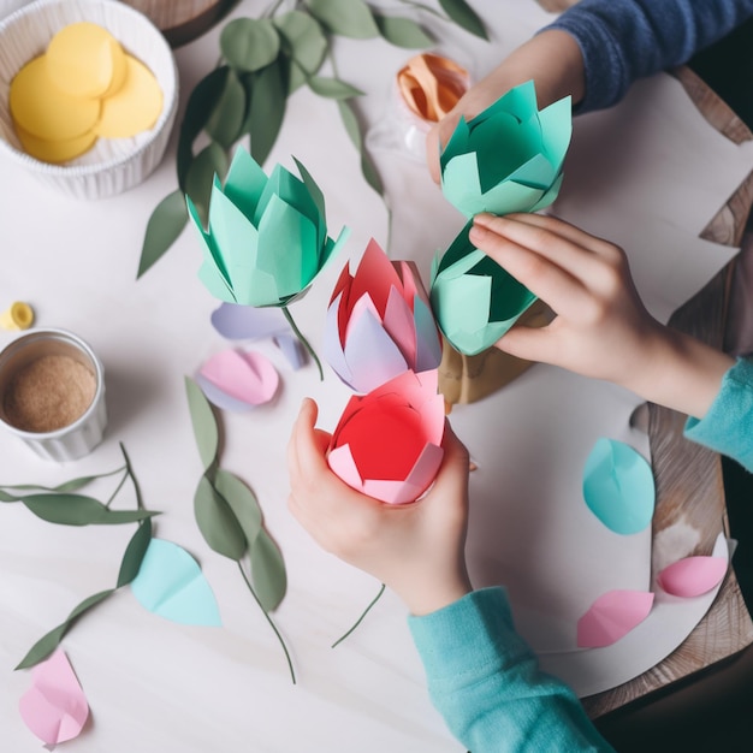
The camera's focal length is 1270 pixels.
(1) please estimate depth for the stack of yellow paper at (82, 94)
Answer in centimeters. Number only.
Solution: 72.2
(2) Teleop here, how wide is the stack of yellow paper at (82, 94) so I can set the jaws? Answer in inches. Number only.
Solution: 3.2
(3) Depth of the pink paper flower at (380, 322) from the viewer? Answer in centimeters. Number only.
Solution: 56.9
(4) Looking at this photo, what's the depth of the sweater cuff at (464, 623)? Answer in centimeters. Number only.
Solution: 65.0
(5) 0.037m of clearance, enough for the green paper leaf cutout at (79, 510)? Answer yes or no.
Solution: yes
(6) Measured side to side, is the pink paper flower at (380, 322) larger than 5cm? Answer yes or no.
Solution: yes
